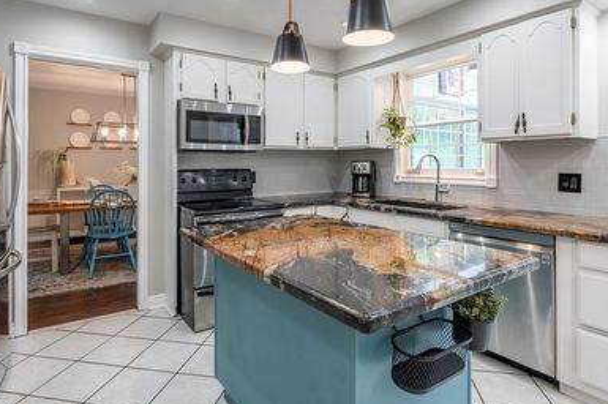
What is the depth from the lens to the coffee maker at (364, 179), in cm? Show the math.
Edge pixels: (363, 160), (363, 197)
Real size parallel to the image plane ≈ 39.3 cm
Size in the image = 197 − 160 = 37 px
Focal length ≈ 380 px
Distance from the camera = focal length × real size / size in the image = 380 × 39.3 / 37 = 403.6 cm
